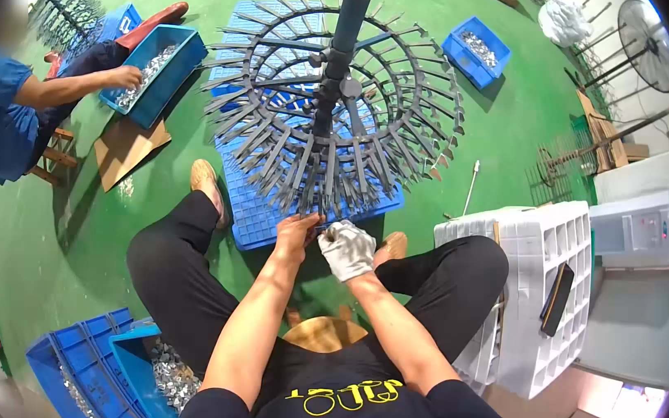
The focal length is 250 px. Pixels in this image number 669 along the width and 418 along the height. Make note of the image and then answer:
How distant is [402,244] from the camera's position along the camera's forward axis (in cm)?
78.9

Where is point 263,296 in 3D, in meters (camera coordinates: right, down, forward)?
(-0.109, 0.136, 0.366)

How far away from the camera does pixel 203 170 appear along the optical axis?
0.722 m

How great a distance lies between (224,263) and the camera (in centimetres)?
72.4

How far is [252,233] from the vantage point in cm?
61.2

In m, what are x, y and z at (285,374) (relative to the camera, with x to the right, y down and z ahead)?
(-0.077, 0.266, 0.338)

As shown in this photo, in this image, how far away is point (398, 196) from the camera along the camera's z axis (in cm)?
67.1

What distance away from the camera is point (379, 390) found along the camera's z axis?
23.1 centimetres

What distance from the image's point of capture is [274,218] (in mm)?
626

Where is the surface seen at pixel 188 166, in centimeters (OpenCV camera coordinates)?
(-49.0, -14.6, 74.4)

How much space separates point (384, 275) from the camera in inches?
24.53

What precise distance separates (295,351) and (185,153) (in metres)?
0.740

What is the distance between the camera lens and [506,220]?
0.506m
